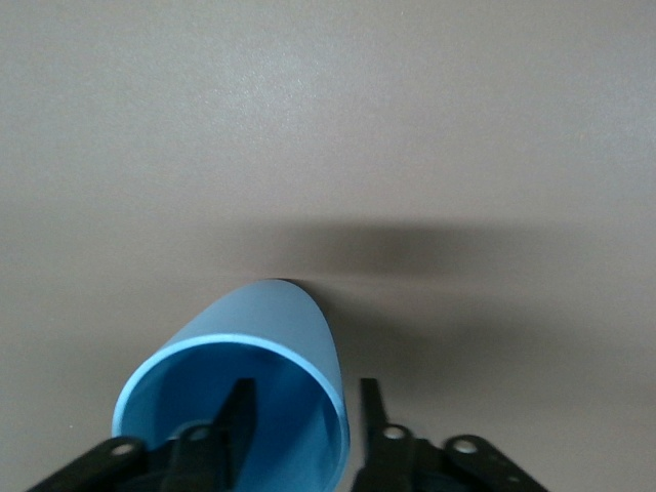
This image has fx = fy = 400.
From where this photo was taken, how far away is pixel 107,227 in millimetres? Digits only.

220

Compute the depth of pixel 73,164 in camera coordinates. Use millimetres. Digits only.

212

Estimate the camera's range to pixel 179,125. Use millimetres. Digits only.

208

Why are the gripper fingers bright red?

They aren't red, the gripper fingers are black.

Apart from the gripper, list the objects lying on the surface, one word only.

Cup

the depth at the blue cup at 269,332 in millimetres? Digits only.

139

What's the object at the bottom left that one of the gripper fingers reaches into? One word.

Cup

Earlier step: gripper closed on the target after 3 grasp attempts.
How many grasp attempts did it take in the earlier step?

3 attempts

